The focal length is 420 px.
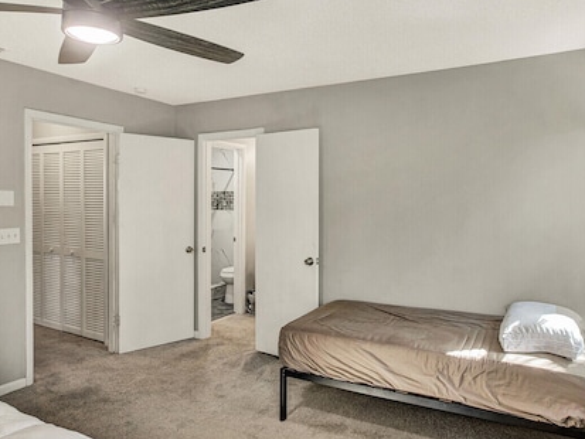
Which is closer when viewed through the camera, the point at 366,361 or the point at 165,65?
the point at 366,361

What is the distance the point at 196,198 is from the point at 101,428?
240 centimetres

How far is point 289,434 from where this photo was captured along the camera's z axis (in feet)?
8.86

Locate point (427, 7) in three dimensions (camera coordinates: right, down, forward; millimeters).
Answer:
(749, -1172, 2259)

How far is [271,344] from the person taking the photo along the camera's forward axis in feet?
13.5

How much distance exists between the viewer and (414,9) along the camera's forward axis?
2.29 metres

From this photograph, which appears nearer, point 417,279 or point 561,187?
point 561,187

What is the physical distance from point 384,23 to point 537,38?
105cm

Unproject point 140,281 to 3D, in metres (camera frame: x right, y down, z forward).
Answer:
(-1.46, 0.60, 4.31)

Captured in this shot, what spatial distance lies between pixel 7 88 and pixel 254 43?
2025mm

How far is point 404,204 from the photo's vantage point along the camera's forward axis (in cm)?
347

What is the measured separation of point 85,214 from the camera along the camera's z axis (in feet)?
15.3

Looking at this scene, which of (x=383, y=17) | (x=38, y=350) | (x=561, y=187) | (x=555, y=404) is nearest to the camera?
(x=555, y=404)

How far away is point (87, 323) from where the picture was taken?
473 cm

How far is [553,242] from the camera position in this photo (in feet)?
9.47

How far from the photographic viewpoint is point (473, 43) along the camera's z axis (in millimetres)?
2717

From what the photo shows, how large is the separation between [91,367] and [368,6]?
3.65 metres

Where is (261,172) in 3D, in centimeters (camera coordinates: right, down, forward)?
(-29, -46, 415)

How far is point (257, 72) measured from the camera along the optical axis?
354 cm

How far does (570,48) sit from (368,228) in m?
1.99

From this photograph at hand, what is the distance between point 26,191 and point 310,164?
2.32 meters

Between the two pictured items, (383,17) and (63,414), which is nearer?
(383,17)

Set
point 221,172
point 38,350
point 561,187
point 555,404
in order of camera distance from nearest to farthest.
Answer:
point 555,404 < point 561,187 < point 38,350 < point 221,172
